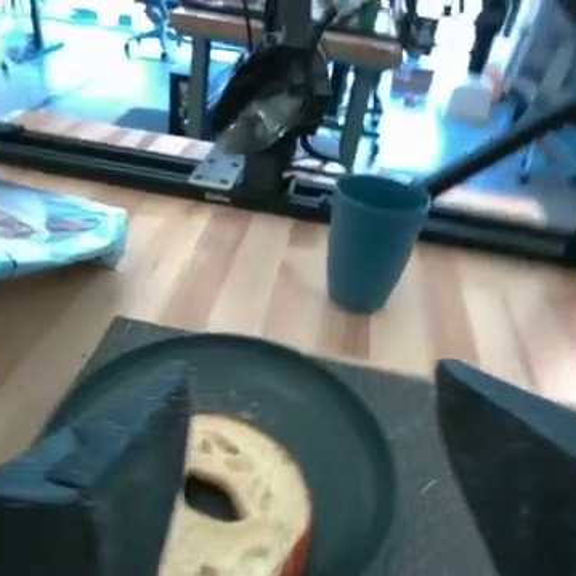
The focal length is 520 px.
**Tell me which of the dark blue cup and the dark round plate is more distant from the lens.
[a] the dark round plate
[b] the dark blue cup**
b

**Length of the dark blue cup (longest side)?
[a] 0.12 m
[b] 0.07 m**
a

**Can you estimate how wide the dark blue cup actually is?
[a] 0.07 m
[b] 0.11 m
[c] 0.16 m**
a

